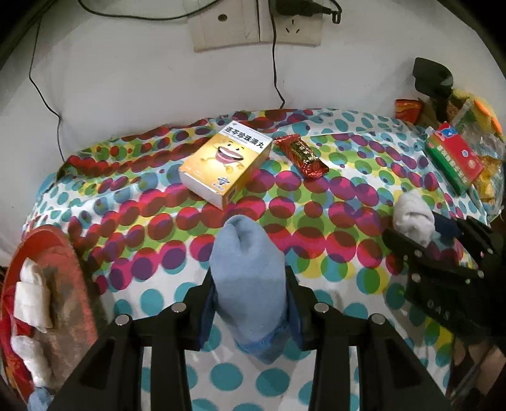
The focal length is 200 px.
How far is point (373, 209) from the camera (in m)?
0.17
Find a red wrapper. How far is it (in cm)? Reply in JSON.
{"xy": [299, 153], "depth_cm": 18.9}
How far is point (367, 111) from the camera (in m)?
0.27
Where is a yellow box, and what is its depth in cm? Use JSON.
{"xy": [217, 171], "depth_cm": 16.2}
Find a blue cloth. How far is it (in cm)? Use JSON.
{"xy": [246, 263], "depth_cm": 9.2}
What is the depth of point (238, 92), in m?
0.23
